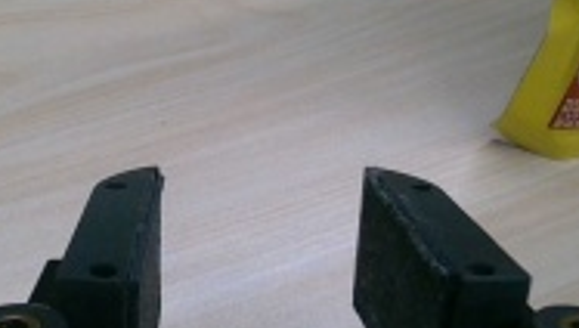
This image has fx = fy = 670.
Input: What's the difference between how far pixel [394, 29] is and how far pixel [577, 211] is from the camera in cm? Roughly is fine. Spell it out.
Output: five centimetres
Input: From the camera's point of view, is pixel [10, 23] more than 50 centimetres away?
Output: no
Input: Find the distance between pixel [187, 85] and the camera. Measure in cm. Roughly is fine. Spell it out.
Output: twenty-two centimetres
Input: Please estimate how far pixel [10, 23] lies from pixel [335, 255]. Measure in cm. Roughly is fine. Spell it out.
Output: fourteen centimetres
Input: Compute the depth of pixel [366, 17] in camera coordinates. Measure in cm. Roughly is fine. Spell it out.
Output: twenty-six centimetres
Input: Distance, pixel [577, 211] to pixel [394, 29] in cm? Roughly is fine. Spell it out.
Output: nine centimetres
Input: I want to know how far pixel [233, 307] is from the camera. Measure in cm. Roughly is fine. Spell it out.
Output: seventeen centimetres
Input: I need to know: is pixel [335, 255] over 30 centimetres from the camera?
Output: no
